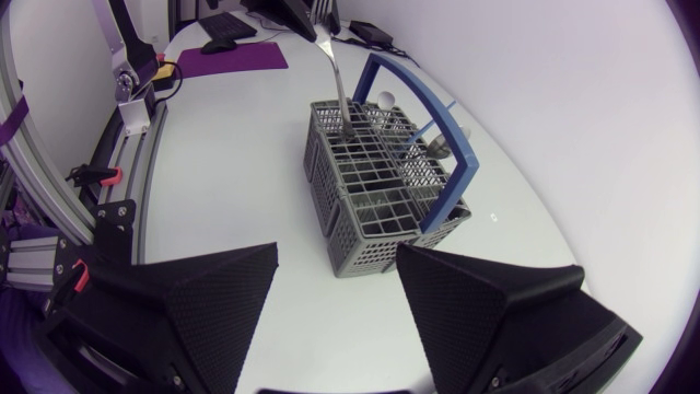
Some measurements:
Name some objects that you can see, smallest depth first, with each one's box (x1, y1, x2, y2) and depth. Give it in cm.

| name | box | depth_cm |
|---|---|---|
| black computer mouse | [200, 39, 237, 55] | 63.7 |
| purple mouse pad | [177, 42, 289, 78] | 69.5 |
| black keyboard | [198, 12, 257, 40] | 81.0 |

